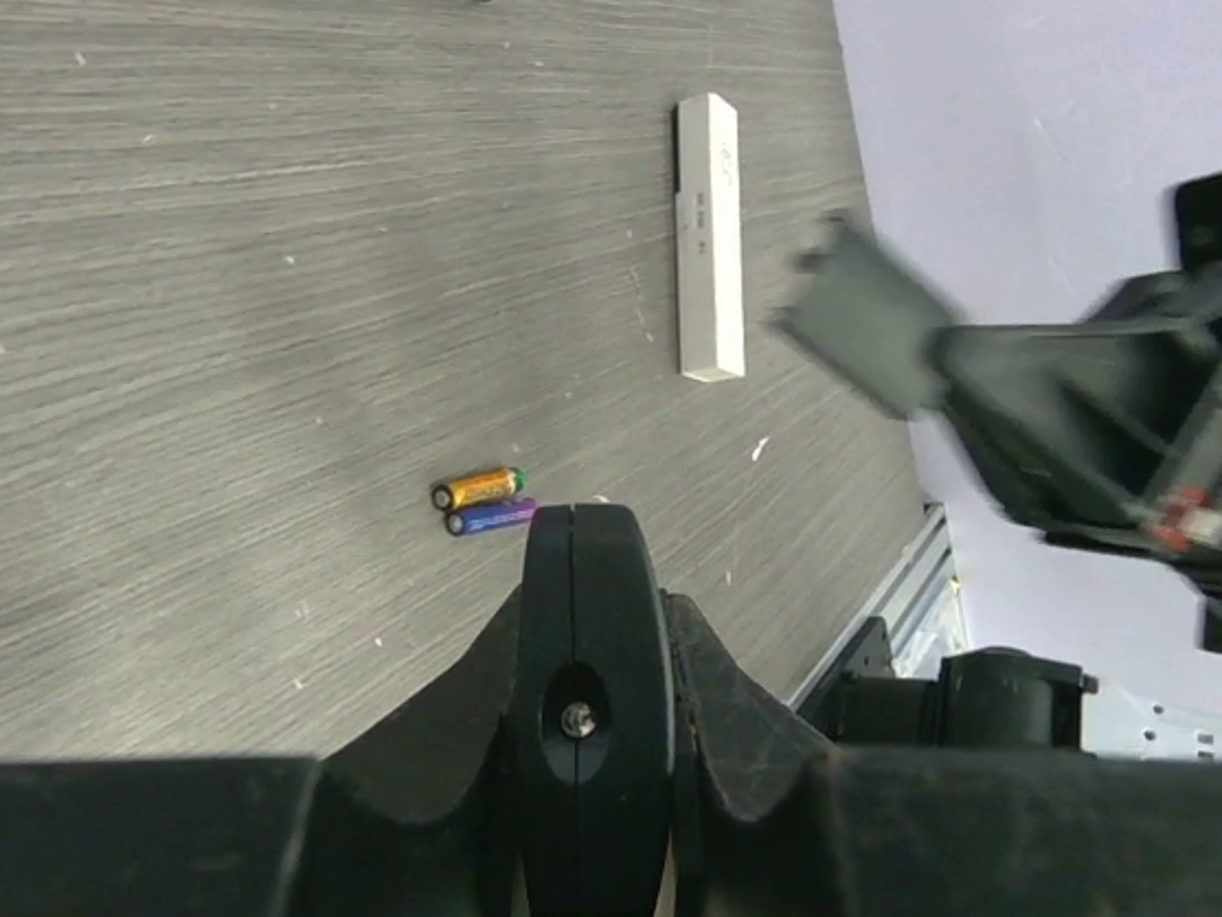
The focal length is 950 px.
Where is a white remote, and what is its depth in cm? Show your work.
Pixel: (709, 233)
Opposite edges: (703, 95), (712, 380)
Size in the image = √((712 − 703)² + (380 − 95)²) = 285 px
Physical size ≈ 15.6 cm
Distance from the camera = focal length × physical size / size in the image = 950 × 15.6 / 285 = 52.0 cm
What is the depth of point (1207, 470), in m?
0.28
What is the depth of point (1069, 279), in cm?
74.1
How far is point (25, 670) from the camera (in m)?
0.23
